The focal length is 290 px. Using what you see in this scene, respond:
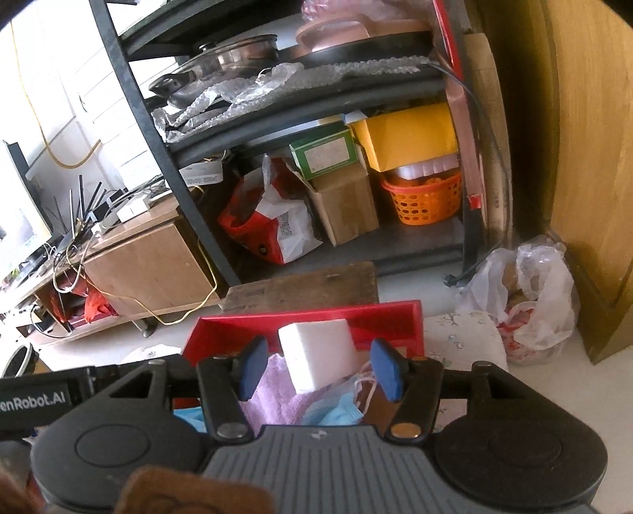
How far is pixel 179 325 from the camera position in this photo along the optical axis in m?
0.897

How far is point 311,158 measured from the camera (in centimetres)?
61.7

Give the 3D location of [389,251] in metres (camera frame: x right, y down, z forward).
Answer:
(0.163, -0.053, 0.664)

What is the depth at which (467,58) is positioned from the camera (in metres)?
0.339

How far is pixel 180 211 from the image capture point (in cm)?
57.8

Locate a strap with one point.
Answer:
[34, 397]

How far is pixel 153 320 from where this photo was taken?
930mm

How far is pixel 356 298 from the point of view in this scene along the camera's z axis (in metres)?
0.439

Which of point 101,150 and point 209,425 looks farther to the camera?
point 101,150

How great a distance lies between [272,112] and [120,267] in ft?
1.870

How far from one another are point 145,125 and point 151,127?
0.050ft

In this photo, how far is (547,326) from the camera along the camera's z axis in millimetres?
322

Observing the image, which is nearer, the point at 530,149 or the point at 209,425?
the point at 209,425

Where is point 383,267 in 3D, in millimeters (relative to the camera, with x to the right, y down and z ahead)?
(149, -17, 667)

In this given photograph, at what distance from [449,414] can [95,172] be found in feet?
4.243

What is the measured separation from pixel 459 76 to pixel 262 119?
0.340 meters

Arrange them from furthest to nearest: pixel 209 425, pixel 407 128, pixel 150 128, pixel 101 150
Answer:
pixel 101 150 → pixel 407 128 → pixel 150 128 → pixel 209 425

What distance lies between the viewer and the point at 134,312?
78.1cm
